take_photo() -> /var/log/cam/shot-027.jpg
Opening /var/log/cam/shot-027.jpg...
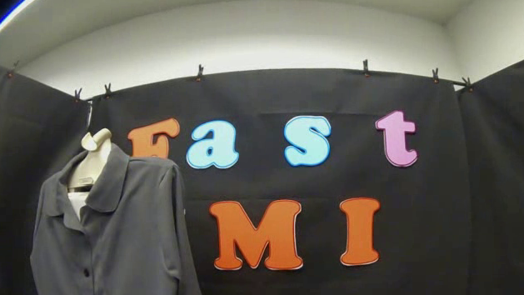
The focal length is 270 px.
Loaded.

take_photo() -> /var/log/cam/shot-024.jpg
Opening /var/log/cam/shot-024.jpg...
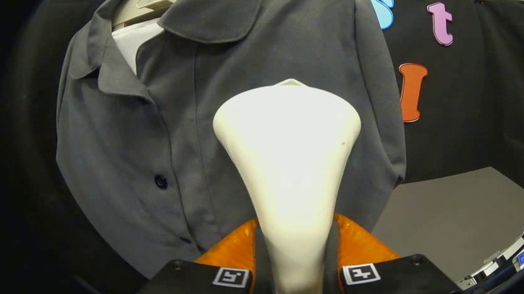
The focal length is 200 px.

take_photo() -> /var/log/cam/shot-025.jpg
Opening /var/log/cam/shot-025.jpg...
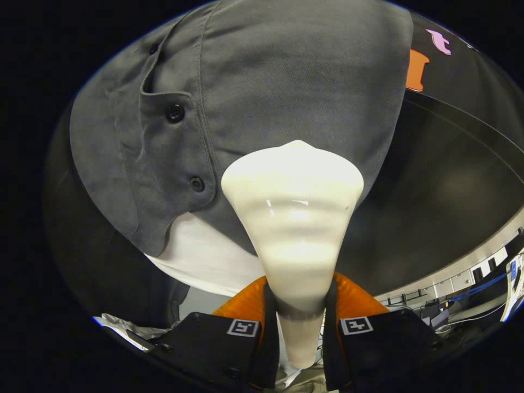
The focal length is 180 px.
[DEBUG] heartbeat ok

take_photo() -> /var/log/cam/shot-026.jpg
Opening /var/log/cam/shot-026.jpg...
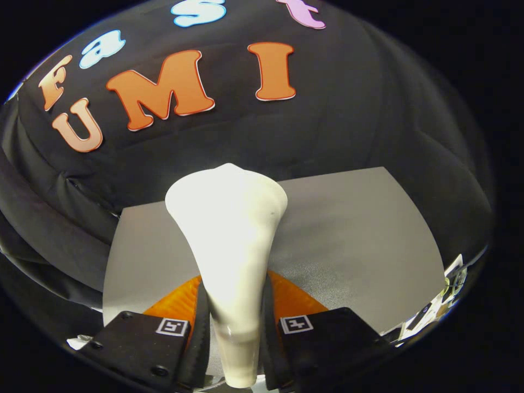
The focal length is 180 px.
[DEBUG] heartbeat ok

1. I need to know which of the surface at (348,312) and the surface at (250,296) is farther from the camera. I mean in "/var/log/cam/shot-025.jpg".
the surface at (250,296)
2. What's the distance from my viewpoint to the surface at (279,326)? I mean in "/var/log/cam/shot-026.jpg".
6.3 centimetres
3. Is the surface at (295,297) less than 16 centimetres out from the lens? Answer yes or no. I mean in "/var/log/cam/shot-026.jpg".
yes
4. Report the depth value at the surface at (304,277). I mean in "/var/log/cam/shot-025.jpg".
10.1 centimetres
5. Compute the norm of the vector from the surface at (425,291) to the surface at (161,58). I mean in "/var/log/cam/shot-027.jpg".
200.0 centimetres
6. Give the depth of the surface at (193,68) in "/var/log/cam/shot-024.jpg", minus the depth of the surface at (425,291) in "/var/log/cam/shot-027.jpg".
-68.9 centimetres
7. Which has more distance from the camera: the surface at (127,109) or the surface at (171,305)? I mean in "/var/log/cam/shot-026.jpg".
the surface at (127,109)
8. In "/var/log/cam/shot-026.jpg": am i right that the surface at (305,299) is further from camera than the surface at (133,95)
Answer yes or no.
no
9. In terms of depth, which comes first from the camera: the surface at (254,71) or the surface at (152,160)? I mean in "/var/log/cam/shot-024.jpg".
the surface at (254,71)
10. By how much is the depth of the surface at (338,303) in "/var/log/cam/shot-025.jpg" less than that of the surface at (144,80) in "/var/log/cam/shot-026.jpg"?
30.0 centimetres
